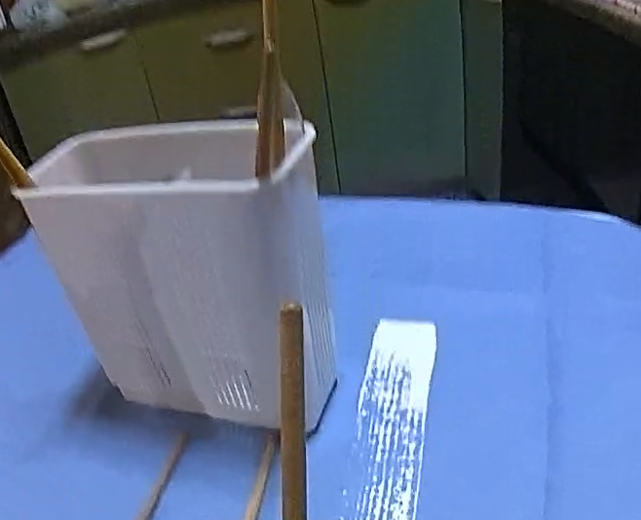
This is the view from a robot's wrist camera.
what depth is pixel 582,151 at
Answer: about 43.6in
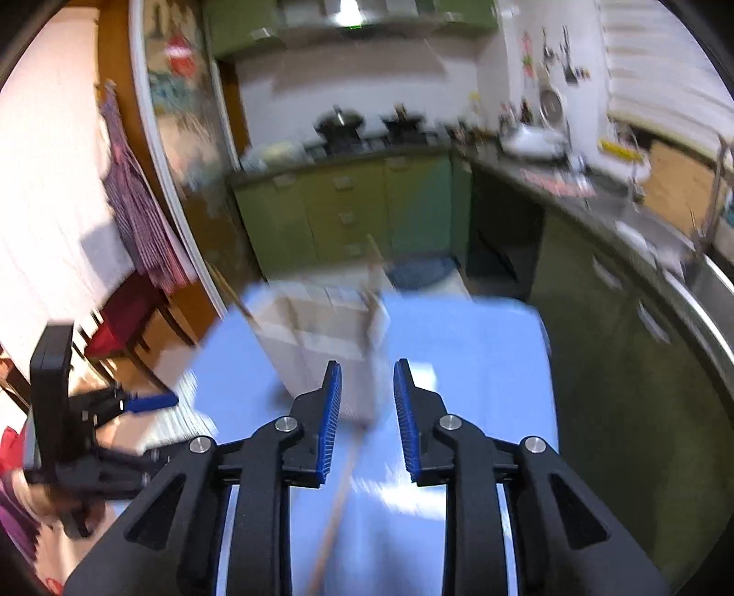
what depth is pixel 186,168 at
Answer: about 39.7in
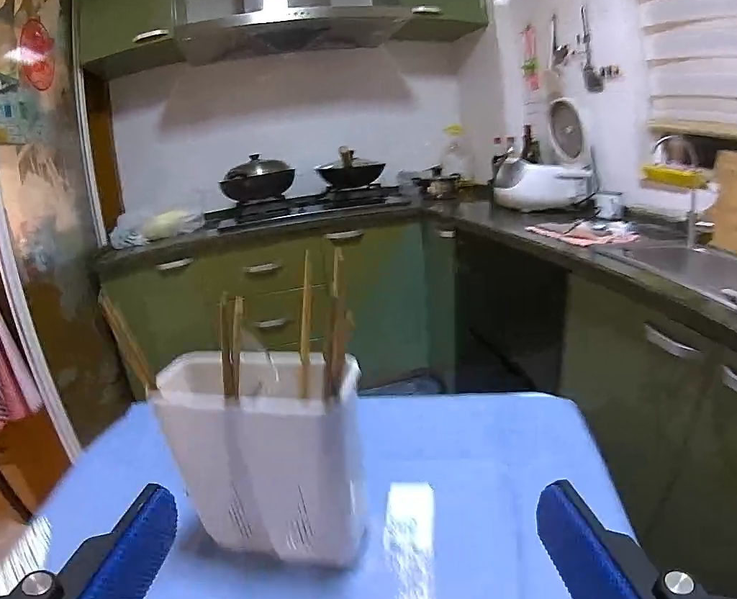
what depth is pixel 265,217 at
Answer: about 66.8in
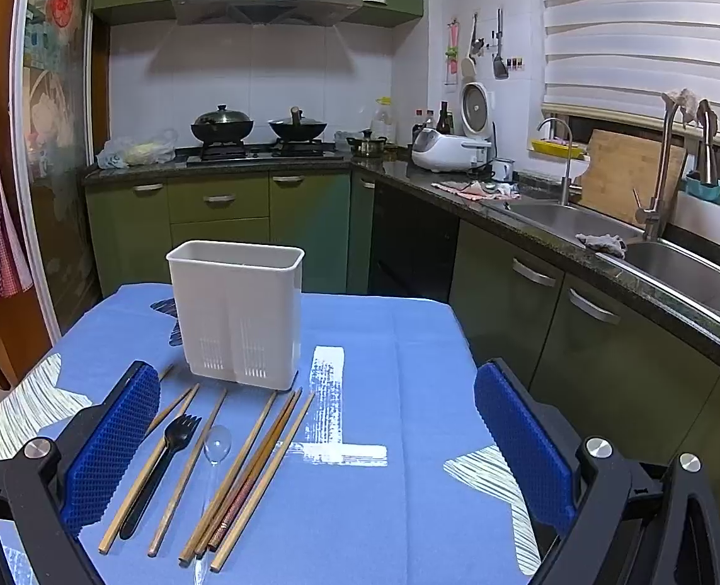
what depth is pixel 81,498 at
Answer: about 2.2in
